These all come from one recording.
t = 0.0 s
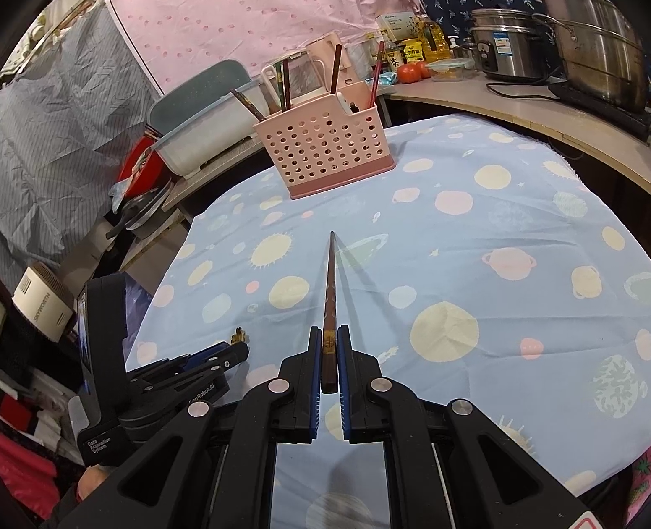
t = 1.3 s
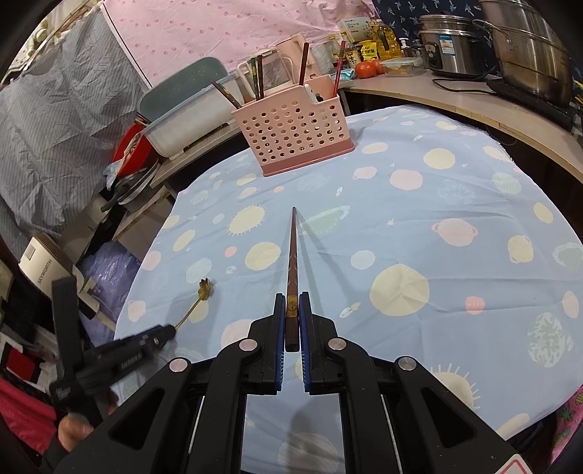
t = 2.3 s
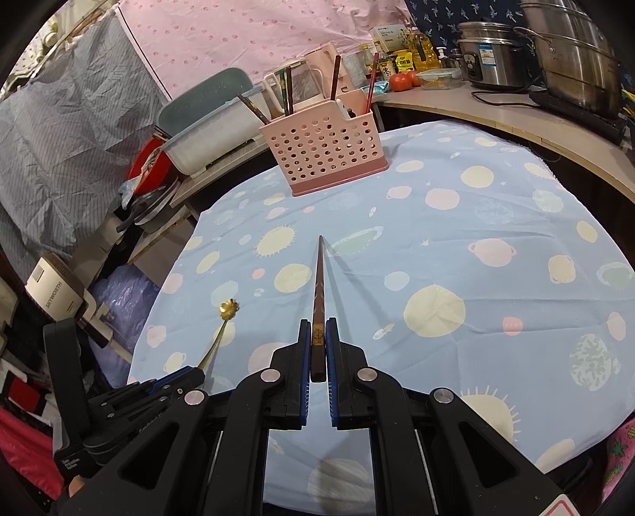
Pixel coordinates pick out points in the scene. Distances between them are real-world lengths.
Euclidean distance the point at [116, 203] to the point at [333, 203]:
39 in
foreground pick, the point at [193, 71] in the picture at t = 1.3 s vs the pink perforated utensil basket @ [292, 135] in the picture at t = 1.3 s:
the pink perforated utensil basket @ [292, 135] in the picture at t = 1.3 s
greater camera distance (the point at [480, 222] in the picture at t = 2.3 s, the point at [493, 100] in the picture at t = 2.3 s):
the point at [493, 100] in the picture at t = 2.3 s
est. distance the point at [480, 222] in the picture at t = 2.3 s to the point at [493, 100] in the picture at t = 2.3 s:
21 in
